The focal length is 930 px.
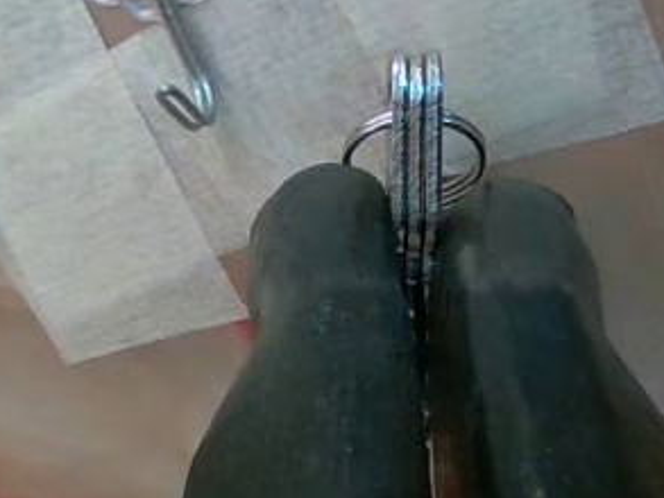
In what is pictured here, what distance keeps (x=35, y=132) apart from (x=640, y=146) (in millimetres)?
84

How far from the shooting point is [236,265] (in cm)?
13.5

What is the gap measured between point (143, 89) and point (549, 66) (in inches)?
2.15

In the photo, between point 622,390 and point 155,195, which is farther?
point 155,195

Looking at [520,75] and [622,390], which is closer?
[622,390]

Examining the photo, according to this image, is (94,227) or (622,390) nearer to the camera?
(622,390)

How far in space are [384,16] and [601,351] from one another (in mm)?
58

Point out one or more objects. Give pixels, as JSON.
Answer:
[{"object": "key ring", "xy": [411, 134]}]

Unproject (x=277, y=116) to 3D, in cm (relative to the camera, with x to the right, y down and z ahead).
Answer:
(-0.7, -1.8, 12.3)

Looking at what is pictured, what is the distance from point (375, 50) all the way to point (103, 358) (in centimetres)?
6.8

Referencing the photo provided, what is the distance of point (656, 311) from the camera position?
127 mm

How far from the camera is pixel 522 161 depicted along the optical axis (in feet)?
0.393

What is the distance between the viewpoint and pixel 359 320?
0.074 meters

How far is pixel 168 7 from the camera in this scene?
118 mm

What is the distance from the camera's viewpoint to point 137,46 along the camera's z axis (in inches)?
4.80

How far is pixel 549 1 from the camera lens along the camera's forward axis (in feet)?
0.361

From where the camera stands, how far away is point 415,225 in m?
0.102

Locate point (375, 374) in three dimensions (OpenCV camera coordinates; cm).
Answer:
(0.3, 0.9, 6.9)
